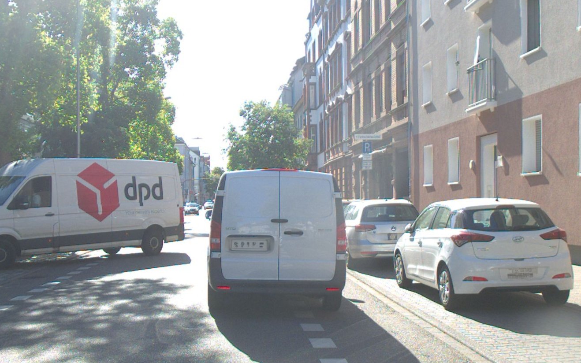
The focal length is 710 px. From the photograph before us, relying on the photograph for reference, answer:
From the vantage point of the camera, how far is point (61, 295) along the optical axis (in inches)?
457

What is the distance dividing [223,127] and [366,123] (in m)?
14.1

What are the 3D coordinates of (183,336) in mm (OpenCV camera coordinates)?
(-1207, 1668, 7927)

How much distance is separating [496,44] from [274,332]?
538 inches

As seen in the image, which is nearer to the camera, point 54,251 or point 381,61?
point 54,251

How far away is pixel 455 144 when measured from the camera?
23.7 meters

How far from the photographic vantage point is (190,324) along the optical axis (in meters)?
8.73

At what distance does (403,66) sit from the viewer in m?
30.6

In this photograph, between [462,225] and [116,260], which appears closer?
[462,225]

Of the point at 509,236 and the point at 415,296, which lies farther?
the point at 415,296

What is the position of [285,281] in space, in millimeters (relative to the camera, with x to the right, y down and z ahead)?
(-60, 1219, 9092)

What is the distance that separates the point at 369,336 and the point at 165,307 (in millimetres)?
3305

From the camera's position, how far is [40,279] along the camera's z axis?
14.4 metres

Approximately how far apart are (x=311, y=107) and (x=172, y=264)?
144 ft

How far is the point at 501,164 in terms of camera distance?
19.2 m

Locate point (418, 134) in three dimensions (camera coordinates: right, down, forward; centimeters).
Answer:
(486, -171, 2738)

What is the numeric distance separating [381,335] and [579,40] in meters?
9.52

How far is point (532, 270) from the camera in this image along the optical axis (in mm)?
9598

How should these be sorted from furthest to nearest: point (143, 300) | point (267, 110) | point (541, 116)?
point (267, 110)
point (541, 116)
point (143, 300)

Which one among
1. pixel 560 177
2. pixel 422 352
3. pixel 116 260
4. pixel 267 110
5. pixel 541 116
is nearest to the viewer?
pixel 422 352

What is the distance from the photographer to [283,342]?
7.59 m

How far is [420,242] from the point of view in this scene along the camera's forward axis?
1145 centimetres

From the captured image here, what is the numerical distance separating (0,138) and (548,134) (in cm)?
1607
